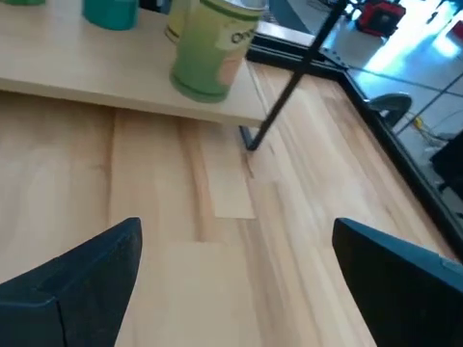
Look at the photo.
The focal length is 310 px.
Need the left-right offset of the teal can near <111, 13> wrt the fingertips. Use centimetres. Left: 12.5 centimeters
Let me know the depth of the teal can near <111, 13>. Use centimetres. Around 34.8 centimeters
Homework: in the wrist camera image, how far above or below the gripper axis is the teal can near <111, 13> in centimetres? Up: 10.3 centimeters
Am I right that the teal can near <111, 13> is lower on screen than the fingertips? No
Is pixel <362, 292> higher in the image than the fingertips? No
